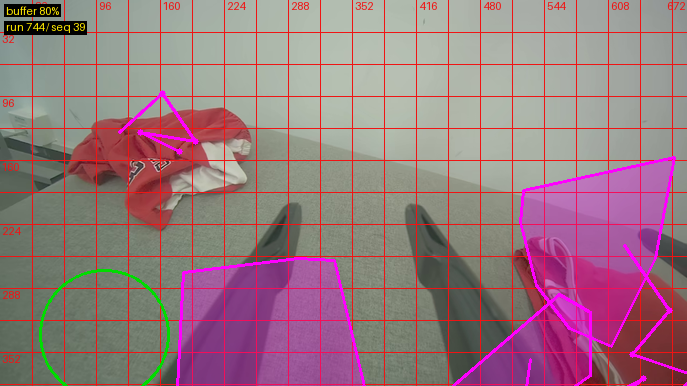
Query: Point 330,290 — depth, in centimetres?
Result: Approximately 22cm.
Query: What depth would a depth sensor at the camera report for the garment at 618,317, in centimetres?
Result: Depth: 23cm.
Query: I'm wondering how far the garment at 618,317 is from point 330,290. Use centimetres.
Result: Roughly 26cm.
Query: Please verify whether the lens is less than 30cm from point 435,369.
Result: Yes.
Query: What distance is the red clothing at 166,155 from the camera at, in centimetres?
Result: Estimated at 27cm.
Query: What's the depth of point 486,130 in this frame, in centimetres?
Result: I'd say 61cm.
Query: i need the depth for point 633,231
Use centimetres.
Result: It's 46cm away.
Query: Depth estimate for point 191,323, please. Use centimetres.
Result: About 18cm.
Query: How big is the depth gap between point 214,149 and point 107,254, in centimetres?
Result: Something like 8cm.
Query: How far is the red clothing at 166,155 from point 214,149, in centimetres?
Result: Estimated: 5cm.
